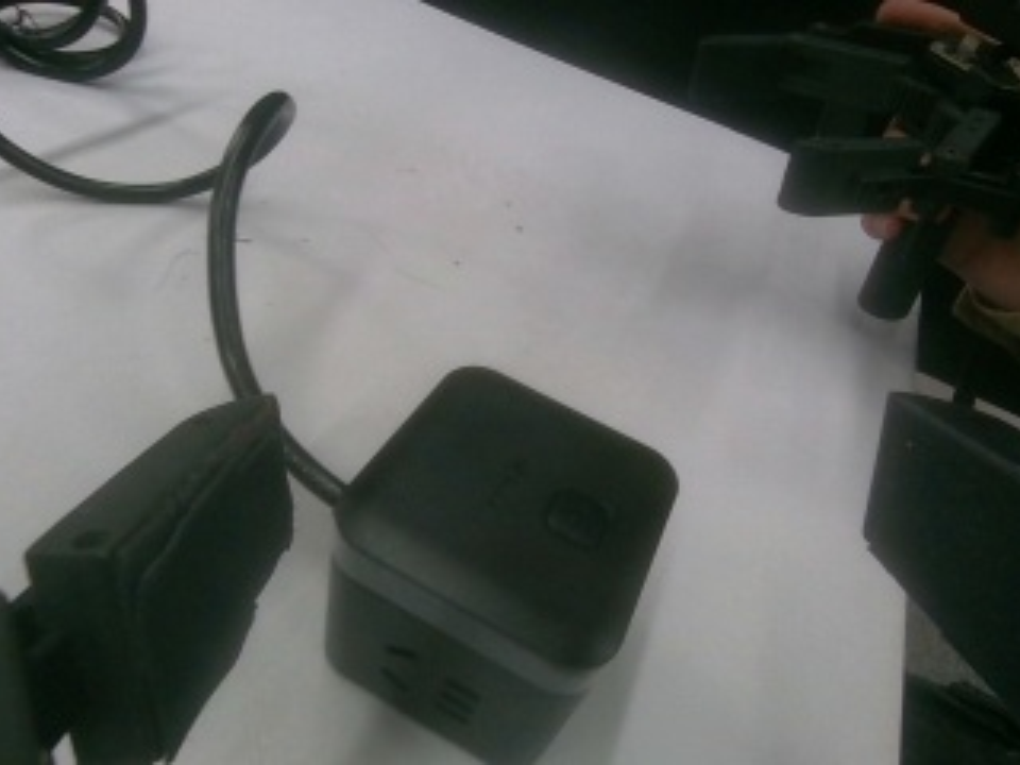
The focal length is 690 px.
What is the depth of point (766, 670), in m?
0.195
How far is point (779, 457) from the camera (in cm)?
25.9
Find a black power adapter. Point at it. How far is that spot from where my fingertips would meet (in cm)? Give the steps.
Where the fingertips would meet: pixel (569, 428), depth ~ 11.4 cm
Black power adapter: pixel (502, 511), depth ~ 13.8 cm
Forward = object depth - fingertip depth = 13.8 - 11.4 = 2.4 cm
Right of the fingertips ~ -1.1 cm
Down from the fingertips ~ 1.8 cm
Total distance = sqrt(forward**2 + right**2 + down**2) = sqrt(2.4**2 + (-1.1)**2 + 1.8**2) = 3.2 cm
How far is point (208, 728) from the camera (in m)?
0.151
